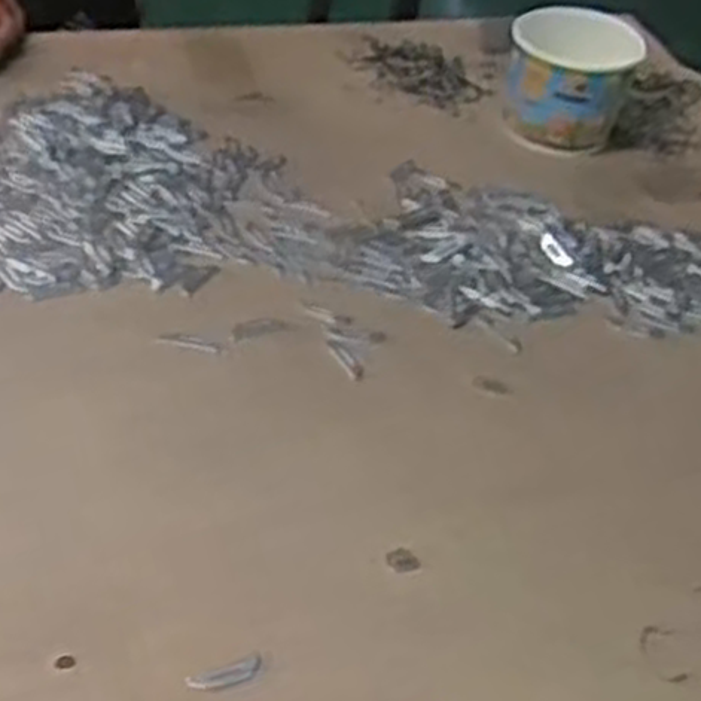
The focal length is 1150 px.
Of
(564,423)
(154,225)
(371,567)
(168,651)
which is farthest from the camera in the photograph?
(154,225)

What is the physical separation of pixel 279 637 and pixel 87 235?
1.081ft

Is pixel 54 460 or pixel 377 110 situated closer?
pixel 54 460

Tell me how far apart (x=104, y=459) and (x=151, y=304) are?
0.133 m

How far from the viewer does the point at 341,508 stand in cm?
59.3

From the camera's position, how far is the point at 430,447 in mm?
634

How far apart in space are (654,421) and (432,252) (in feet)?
0.614

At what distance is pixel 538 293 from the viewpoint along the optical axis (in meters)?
0.747

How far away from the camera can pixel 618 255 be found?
2.602 ft

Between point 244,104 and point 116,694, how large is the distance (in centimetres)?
53.0

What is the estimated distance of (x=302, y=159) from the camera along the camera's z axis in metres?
0.843

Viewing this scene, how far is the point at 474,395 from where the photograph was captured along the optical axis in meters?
0.669

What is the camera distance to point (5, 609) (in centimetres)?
51.1

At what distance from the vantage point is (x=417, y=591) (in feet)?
1.821

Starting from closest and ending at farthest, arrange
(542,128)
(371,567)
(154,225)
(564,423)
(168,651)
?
(168,651) < (371,567) < (564,423) < (154,225) < (542,128)

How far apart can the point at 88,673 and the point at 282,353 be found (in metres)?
0.245

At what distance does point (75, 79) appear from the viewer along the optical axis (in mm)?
885

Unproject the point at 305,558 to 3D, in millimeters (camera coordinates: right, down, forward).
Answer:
(-22, 103, 563)

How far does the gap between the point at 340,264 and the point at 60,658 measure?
34.0cm

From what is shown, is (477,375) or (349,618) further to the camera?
(477,375)

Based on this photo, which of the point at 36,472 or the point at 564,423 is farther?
the point at 564,423

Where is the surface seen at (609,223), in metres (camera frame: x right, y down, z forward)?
(0.175, -0.084, 0.822)

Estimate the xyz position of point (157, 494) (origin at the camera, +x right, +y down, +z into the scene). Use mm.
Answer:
(-99, 74, 580)
